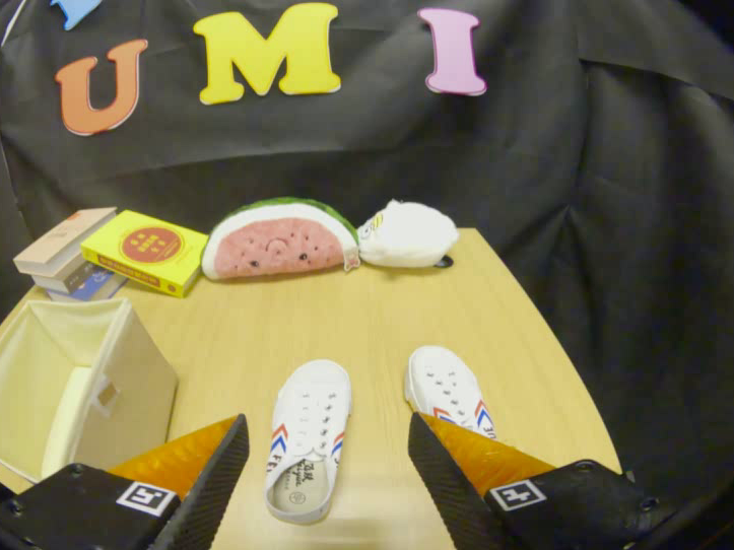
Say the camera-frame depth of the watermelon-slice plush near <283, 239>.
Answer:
588 mm
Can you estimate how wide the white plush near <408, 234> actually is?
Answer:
200 mm
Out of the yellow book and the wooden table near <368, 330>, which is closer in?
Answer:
the wooden table
